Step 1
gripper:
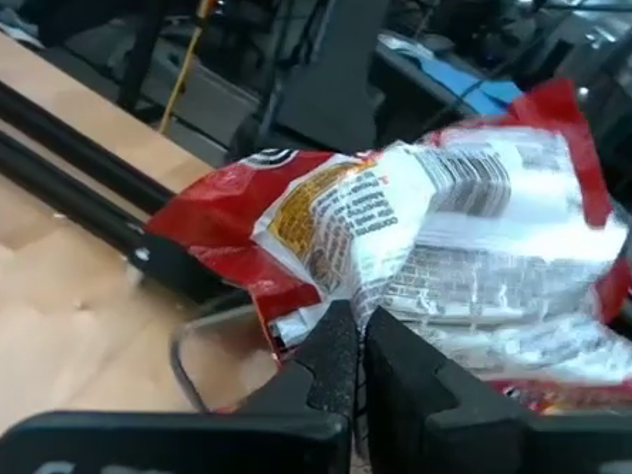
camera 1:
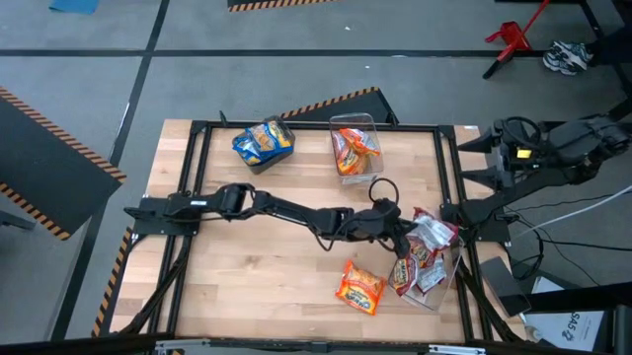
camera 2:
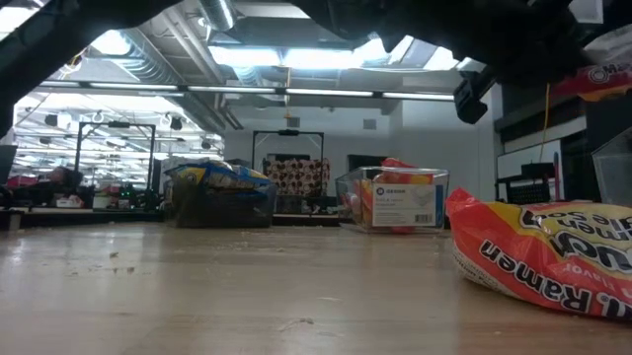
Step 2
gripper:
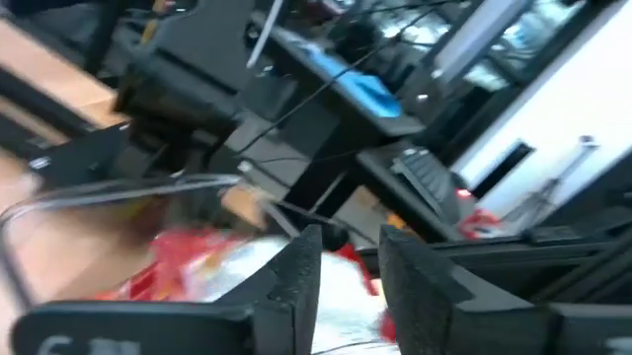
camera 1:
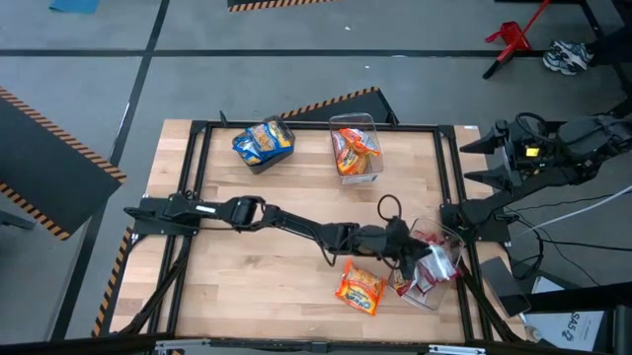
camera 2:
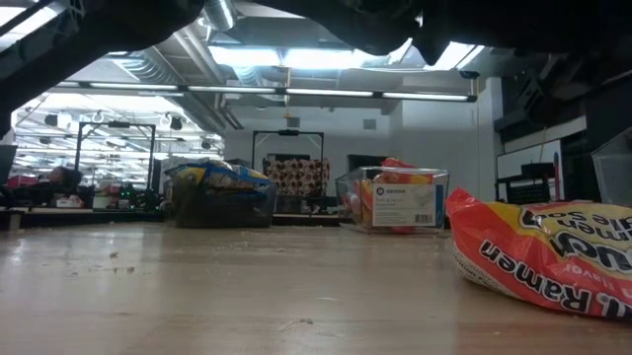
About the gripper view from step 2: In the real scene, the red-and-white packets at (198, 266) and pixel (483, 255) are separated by 21.9 centimetres, point to point.
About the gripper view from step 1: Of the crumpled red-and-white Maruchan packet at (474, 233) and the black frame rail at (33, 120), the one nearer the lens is the crumpled red-and-white Maruchan packet.
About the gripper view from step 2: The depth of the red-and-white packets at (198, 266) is 17.0 centimetres.
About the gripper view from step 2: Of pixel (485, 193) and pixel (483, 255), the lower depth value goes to pixel (483, 255).
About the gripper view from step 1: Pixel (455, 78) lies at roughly 77.6 centimetres from the camera.
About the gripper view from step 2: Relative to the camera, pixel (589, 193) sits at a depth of 230.3 centimetres.
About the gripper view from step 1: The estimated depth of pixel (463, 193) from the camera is 12.1 centimetres.
